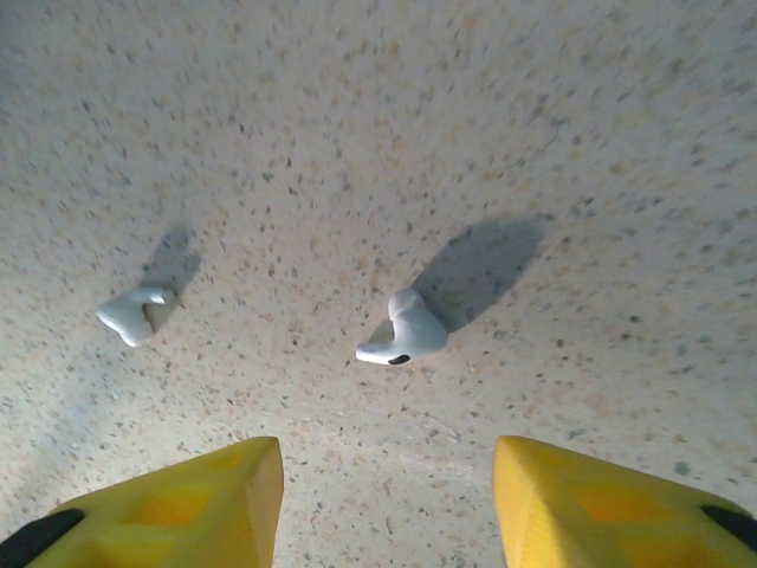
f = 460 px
Operator: gripper to the white earbud near (x=122, y=312): go left or go right?
A) right
B) left
Robot: B
